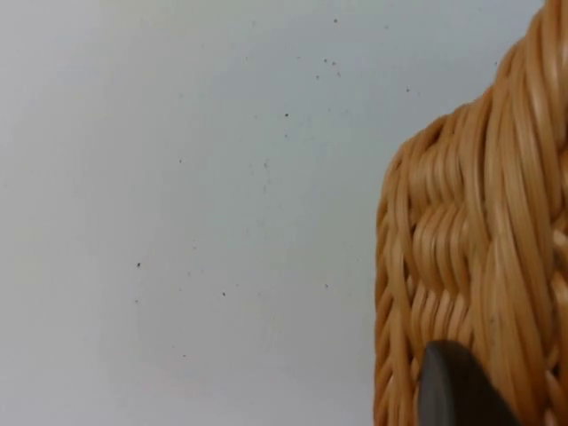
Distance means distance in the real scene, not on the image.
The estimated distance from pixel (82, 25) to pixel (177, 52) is 0.037 m.
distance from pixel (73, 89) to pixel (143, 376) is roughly 0.118 m
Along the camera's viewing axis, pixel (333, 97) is 0.257 m out.
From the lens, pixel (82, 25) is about 0.214 m away.
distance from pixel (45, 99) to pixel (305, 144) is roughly 0.110 m
